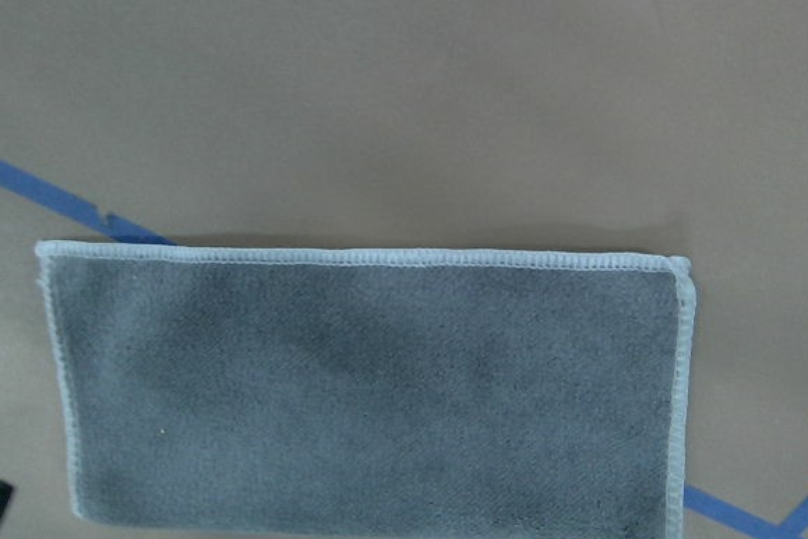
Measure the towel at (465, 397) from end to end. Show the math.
Physical size: about 24.5 cm
Edges: (60, 388), (686, 403)
Size in the image = sqrt((686 - 60)^2 + (403 - 388)^2) = 626 px
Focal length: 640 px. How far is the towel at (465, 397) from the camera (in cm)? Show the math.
Depth = focal length * physical size / size in the image = 640 * 24.5 / 626 = 25.0 cm
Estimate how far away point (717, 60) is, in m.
0.193
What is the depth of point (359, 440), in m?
0.254
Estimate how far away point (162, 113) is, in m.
0.215
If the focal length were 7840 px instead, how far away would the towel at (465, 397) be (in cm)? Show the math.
Depth = focal length * physical size / size in the image = 7840 * 24.5 / 626 = 306.8 cm
